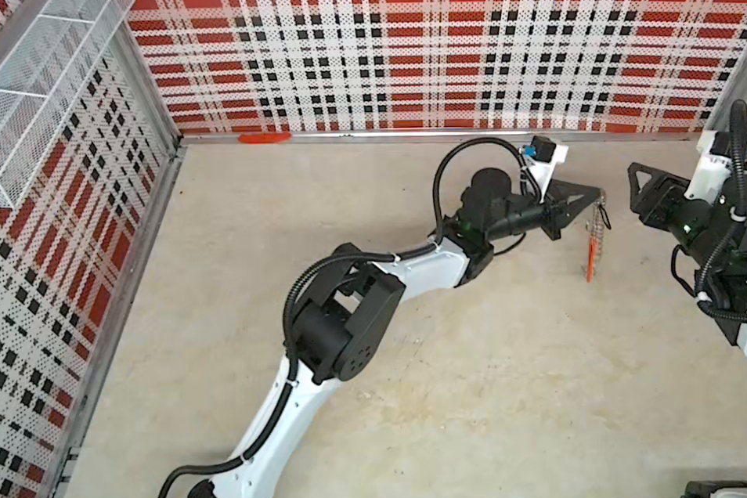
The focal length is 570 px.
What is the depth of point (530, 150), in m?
0.83
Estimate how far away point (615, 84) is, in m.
1.22
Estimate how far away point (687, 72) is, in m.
1.17
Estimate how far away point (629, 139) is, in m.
1.27
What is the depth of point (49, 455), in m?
0.87
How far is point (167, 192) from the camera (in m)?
1.18
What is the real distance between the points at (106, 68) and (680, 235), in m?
1.01
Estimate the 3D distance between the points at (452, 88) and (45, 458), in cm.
96.2
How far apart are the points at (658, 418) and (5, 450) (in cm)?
92.8
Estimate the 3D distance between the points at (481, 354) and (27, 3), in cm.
86.4
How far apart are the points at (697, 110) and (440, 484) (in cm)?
92.8
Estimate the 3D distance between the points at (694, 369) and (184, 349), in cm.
81.8
